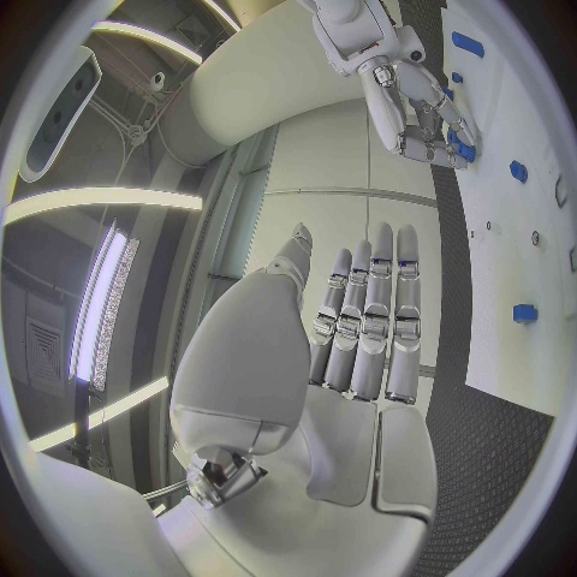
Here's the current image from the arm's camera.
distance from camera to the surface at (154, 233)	1463 mm
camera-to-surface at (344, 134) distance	1038 mm
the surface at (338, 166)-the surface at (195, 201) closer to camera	The surface at (338, 166)
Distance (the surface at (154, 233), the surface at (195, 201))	627 mm
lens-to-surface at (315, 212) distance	1073 mm
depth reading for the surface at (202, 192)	1696 mm
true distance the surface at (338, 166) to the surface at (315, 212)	345 mm
